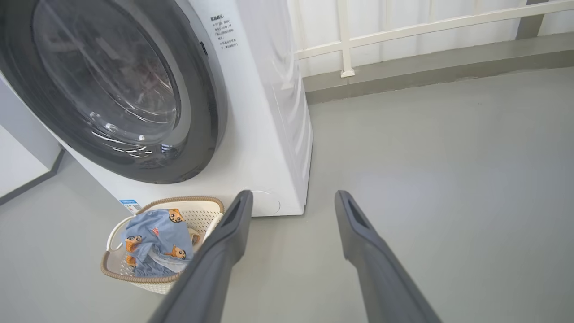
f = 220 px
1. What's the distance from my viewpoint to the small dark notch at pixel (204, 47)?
33.1 cm.
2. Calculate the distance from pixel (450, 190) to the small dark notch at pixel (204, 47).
63.4 cm.
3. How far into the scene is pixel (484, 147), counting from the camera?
63.2 cm.
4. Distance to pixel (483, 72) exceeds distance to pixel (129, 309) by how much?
39.6 cm.
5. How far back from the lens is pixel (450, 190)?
55.3 cm.
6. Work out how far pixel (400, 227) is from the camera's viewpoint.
51.5 cm.
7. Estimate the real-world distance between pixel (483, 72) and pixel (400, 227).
89.0 cm.
